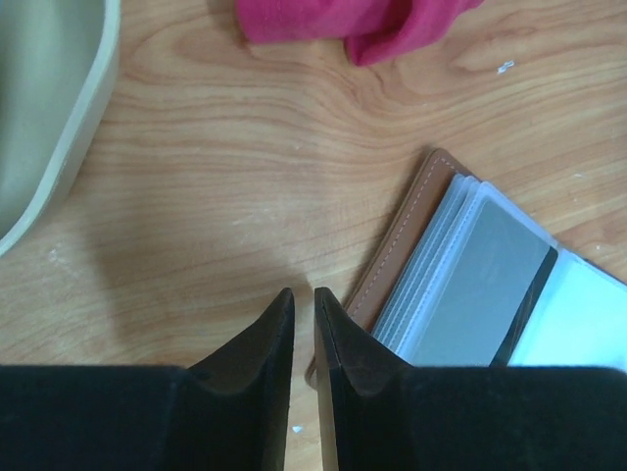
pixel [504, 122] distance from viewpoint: 18 centimeters
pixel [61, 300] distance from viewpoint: 12 centimeters
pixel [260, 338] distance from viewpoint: 9 centimeters
